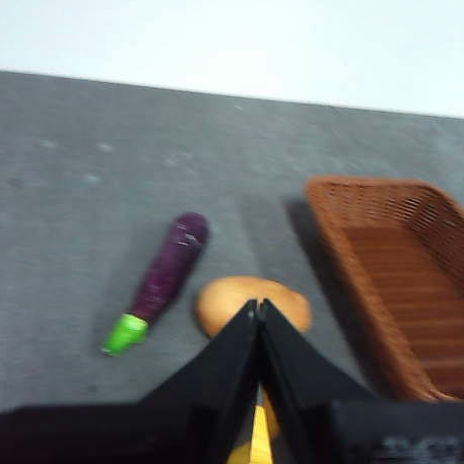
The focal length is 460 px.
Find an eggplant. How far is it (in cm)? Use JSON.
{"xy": [160, 278], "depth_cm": 38.7}
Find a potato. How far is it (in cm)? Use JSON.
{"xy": [224, 301], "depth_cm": 36.3}
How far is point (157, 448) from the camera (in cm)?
5.2
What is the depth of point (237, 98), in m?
0.80
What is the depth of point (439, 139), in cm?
88.0
